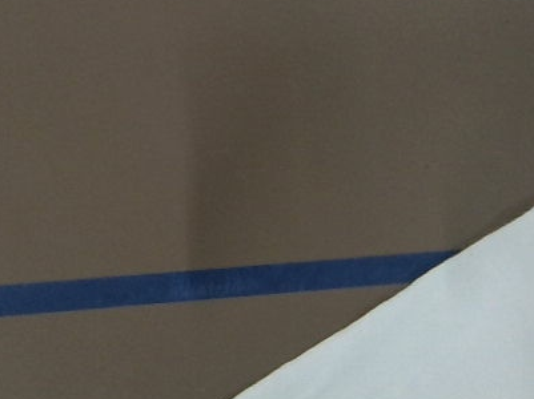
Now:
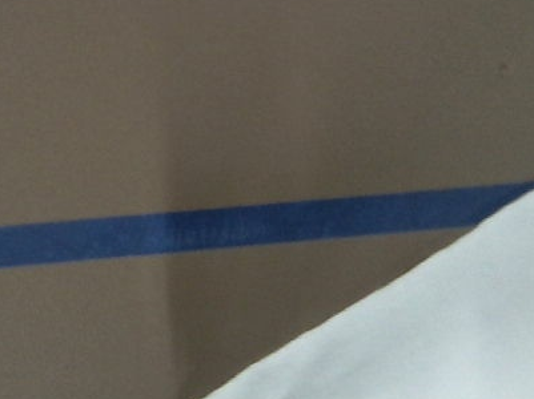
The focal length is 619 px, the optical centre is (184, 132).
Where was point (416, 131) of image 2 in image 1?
[366, 212]
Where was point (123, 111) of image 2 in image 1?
[154, 196]
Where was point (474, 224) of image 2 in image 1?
[411, 281]
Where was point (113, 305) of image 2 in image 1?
[144, 340]
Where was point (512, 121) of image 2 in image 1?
[436, 206]
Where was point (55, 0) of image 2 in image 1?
[107, 117]
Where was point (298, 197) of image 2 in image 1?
[281, 260]
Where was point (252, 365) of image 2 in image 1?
[247, 387]
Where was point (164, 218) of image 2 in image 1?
[183, 275]
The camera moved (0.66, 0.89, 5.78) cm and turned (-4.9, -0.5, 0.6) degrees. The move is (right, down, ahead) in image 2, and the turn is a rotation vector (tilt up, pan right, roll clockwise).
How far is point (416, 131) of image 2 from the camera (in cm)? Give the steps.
In image 1: (366, 212)
Lens distortion: small
Corrected for the turn = (366, 212) rotated by (4.9, 0.5, -0.6) degrees = (371, 157)
Disparity in x = 371 − 416 = -45 px
Pixels from centre = 371 − 184 = 187 px
Depth = (focal length × move right − pixels from centre × move ahead) ÷ disparity = (619 × 0.66 − 187 × 5.78) ÷ (-45) = (408.54 − 1080.86) ÷ (-45) = -672.32 ÷ (-45) = 14.9 cm
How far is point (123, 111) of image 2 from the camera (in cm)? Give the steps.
In image 1: (154, 196)
Lens distortion: small
Corrected for the turn = (154, 196) rotated by (4.9, 0.5, -0.6) degrees = (160, 143)
Disparity in x = 160 − 123 = 37 px
Pixels from centre = 160 − 184 = -24 px
Depth = (focal length × move right − pixels from centre × move ahead) ÷ disparity = (619 × 0.66 − (-24) × 5.78) ÷ 37 = (408.54 − (-138.72)) ÷ 37 = 547.26 ÷ 37 = 14.8 cm
